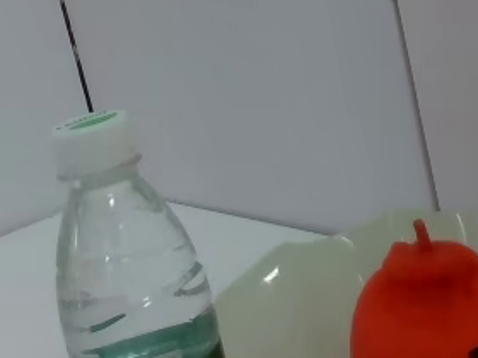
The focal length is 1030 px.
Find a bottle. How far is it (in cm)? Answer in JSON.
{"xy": [137, 312], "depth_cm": 38.6}
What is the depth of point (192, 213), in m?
0.848
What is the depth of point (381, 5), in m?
0.619
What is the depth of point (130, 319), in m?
0.386
